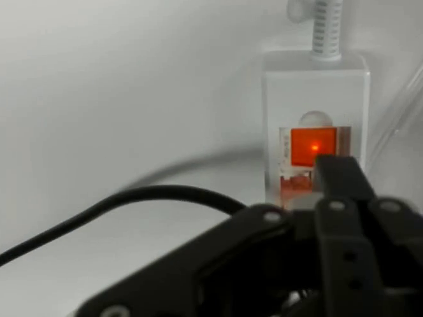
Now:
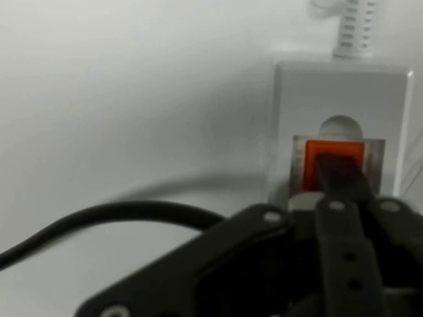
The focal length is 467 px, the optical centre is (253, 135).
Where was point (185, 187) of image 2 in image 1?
[200, 163]
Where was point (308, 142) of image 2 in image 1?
[292, 130]
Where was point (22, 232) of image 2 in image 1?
[74, 204]
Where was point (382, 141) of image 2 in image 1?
[349, 128]
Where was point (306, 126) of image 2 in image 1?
[289, 119]
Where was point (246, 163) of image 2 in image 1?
[247, 142]
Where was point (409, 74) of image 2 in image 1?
[366, 74]
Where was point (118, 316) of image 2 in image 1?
on the gripper
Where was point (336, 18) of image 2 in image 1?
[311, 21]
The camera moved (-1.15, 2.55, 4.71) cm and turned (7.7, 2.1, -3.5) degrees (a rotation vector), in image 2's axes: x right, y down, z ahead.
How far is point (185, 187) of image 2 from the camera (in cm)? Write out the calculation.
In image 1: (200, 163)
Lens distortion: small
Corrected for the turn = (200, 163) rotated by (-7.7, -2.1, 3.5) degrees = (178, 223)
Shift in y = 223 - 187 = 36 px
Pixels from centre = 223 - 135 = 88 px
Depth = (focal length * move down - pixels from centre * move ahead) / shift = (467 * 2.55 - 88 * 4.71) / 36 = (1190.85 - 414.48) / 36 = 776.37 / 36 = 21.6 cm
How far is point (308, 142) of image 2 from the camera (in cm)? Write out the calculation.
In image 1: (292, 130)
Lens distortion: small
Corrected for the turn = (292, 130) rotated by (-7.7, -2.1, 3.5) degrees = (273, 195)
Shift in y = 195 - 142 = 53 px
Pixels from centre = 195 - 135 = 60 px
Depth = (focal length * move down - pixels from centre * move ahead) / shift = (467 * 2.55 - 60 * 4.71) / 53 = (1190.85 - 282.6) / 53 = 908.25 / 53 = 17.1 cm
